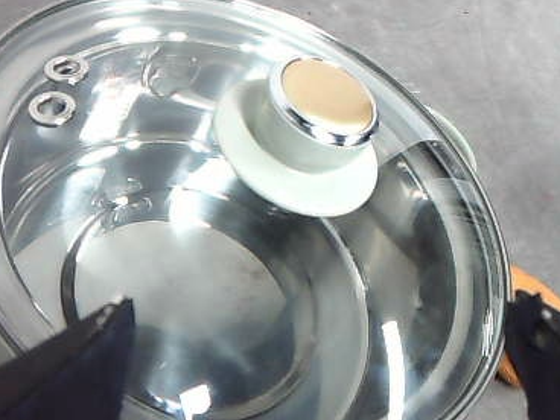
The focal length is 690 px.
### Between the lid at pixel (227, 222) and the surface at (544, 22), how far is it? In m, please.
0.605 metres

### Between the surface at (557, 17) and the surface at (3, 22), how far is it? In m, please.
0.660 metres

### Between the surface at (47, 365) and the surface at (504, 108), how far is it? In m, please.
0.629 metres

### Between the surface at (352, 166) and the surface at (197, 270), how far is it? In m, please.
0.140 metres

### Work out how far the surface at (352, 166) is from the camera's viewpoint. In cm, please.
26.4 centimetres

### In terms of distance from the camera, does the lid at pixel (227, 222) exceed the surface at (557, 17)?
No

